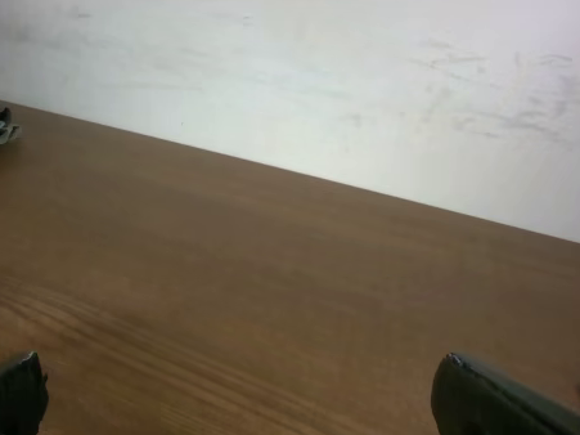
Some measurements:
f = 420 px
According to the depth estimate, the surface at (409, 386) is 327 millimeters from the camera.
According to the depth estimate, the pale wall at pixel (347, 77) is 571 millimeters from the camera.
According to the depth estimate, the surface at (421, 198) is 619 millimeters from the camera.
